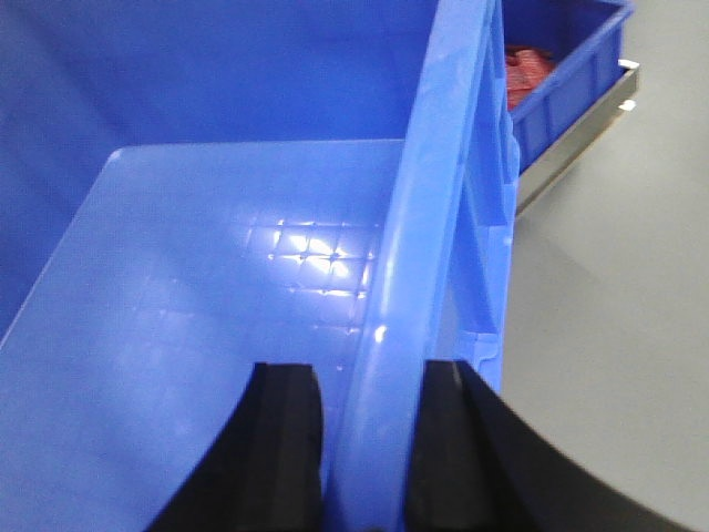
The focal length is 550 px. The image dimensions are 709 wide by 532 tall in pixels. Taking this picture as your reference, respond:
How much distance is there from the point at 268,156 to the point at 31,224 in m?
0.167

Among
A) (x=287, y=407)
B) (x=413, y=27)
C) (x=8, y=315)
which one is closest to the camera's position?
(x=287, y=407)

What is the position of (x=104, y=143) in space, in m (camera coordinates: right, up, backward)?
(-0.176, 0.075, -0.389)

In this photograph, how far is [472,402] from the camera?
0.313ft

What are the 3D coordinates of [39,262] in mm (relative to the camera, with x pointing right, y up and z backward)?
(-215, -9, -377)

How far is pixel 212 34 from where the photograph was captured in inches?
13.90

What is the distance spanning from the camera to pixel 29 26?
37.2cm

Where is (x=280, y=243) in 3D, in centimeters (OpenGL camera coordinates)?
(-4.5, 0.4, -34.3)

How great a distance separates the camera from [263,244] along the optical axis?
34.6 centimetres

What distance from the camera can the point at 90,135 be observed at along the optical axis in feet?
1.260

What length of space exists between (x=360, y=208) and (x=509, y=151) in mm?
94

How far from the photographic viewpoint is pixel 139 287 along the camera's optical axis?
1.150 feet

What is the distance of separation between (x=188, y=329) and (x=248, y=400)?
0.806ft

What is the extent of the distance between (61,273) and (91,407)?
0.131 m

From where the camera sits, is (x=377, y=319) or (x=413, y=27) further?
(x=413, y=27)

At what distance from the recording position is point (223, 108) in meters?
0.362

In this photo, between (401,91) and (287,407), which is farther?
(401,91)

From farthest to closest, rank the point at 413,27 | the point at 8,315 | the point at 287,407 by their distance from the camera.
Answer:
the point at 8,315, the point at 413,27, the point at 287,407

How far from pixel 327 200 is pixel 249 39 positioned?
0.114 m

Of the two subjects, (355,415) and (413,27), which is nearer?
(355,415)

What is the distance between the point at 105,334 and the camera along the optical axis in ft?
1.110

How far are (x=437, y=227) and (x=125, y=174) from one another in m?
0.333

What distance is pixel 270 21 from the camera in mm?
336
